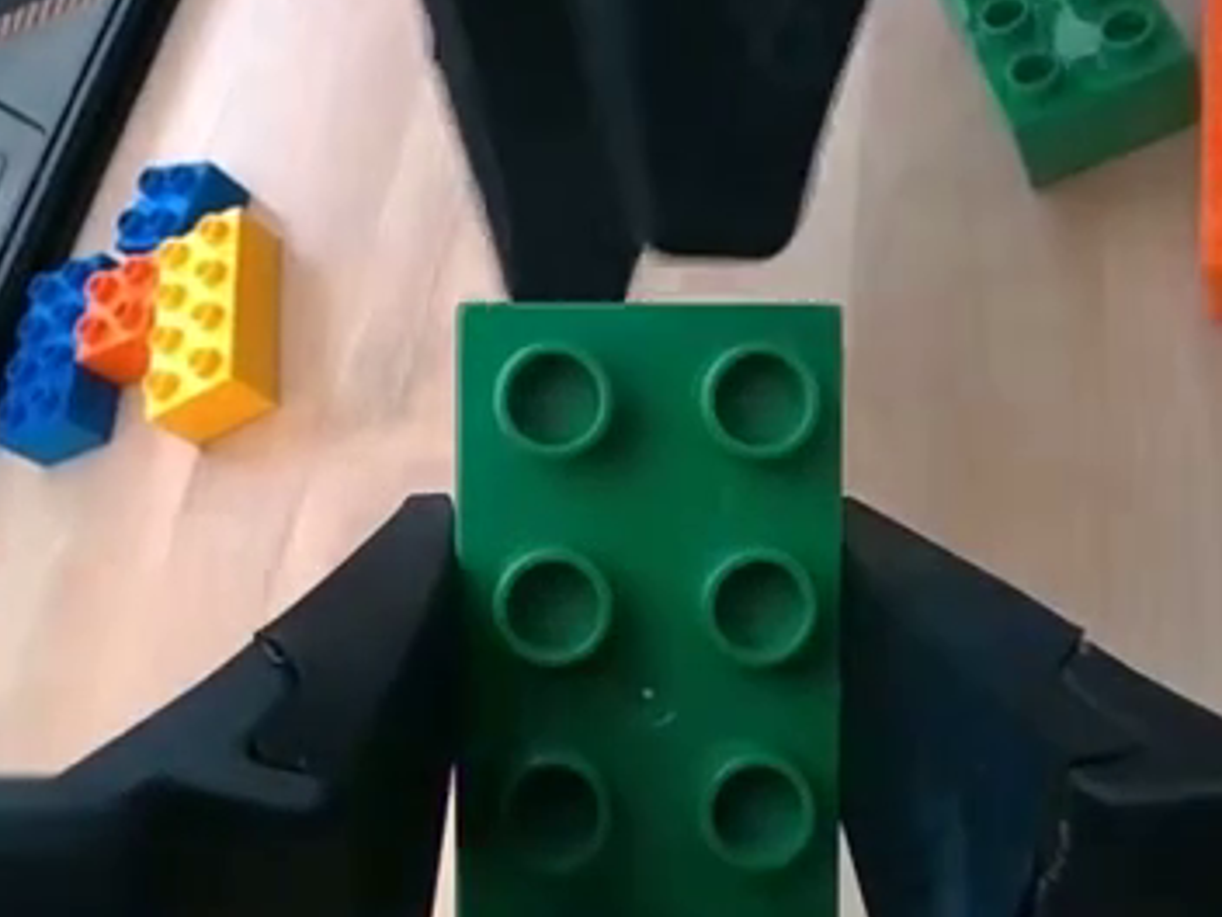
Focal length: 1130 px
**If this photo were flipped top-to-bottom, would the yellow block near 210,383 appear to the right or left of the green block near 647,411?
[a] left
[b] right**
a

**If the camera focused exactly on the yellow block near 210,383, would the green block near 647,411 be blurred because it lies in front of the focus or behind the focus?
[a] in front of the focus
[b] behind the focus**
a

**Printed on a clear overhead transparency and flipped over, which side of the yellow block near 210,383 would the green block near 647,411 show up on, left or right?
[a] right
[b] left**
b

**If someone denied that the yellow block near 210,383 is farther from the camera than the green block near 647,411, would they be right or wrong?
[a] right
[b] wrong**
b

